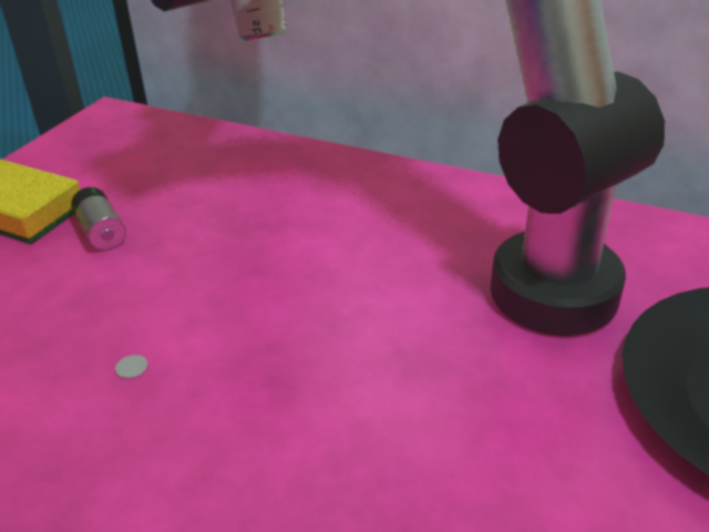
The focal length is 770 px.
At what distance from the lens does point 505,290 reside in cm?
58.2

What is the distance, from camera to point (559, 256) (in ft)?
1.829

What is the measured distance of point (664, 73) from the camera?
732 mm

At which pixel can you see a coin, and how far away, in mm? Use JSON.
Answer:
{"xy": [131, 367], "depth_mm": 559}

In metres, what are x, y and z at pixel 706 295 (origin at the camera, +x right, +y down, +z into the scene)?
(0.268, 0.022, 0.584)

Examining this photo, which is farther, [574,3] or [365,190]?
[365,190]

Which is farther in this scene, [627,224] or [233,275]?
[627,224]

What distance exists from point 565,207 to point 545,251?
0.058 metres

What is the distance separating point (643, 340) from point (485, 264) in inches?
5.93

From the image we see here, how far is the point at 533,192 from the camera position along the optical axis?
52.9cm

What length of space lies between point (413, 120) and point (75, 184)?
14.76 inches

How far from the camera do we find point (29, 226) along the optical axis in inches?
26.80

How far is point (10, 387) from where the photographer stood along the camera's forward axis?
1.801 feet

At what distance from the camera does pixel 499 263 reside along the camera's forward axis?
0.595 metres

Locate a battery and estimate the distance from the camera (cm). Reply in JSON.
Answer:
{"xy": [98, 218], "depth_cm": 66.2}

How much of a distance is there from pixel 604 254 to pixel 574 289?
54 mm

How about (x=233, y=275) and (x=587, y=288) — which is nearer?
(x=587, y=288)

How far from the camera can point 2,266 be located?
665 millimetres

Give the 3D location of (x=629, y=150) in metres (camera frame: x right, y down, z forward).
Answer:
(0.181, -0.076, 0.506)
